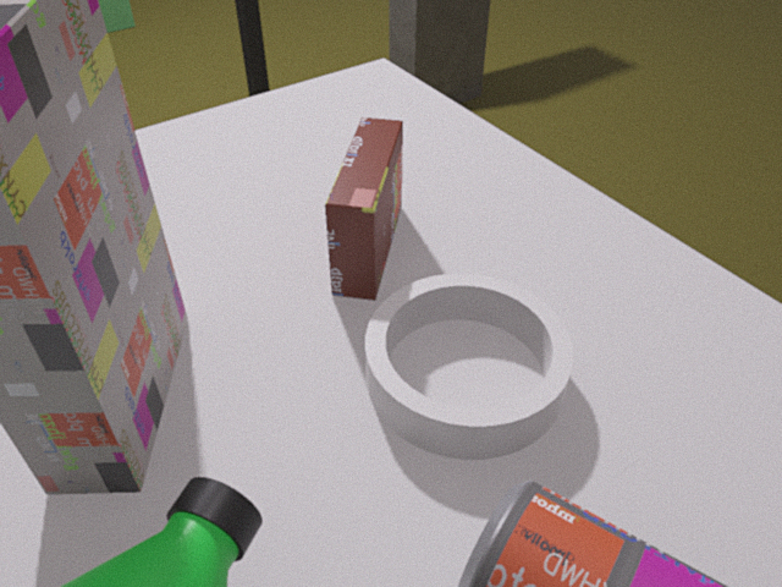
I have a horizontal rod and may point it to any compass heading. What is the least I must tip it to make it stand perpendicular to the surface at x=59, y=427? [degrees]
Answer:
around 0 deg
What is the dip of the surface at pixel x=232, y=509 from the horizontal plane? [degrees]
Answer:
around 37 deg
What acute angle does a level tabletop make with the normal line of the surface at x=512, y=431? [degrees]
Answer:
around 0 deg
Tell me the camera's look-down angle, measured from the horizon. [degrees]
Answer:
around 43 deg
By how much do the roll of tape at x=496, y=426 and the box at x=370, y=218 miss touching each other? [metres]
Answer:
around 0.02 meters
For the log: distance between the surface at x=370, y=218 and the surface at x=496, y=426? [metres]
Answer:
around 0.12 meters
